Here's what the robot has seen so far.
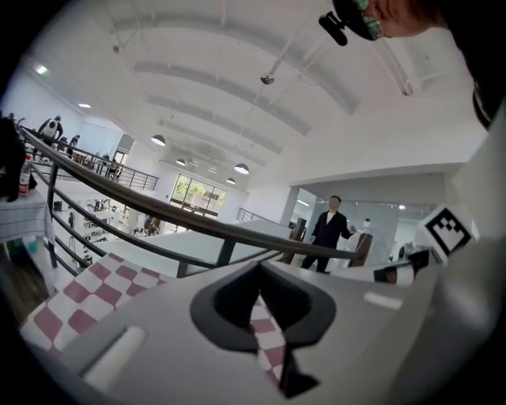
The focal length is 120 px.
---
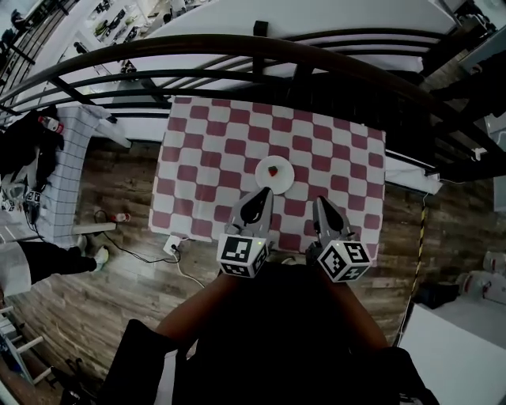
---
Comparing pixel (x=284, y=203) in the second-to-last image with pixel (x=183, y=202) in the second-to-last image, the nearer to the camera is pixel (x=284, y=203) in the second-to-last image.
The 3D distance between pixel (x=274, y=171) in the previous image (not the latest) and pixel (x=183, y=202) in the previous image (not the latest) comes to 13.9ft.
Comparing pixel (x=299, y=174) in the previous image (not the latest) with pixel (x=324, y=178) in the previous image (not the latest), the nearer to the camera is pixel (x=324, y=178) in the previous image (not the latest).
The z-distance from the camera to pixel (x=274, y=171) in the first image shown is 14.1ft.
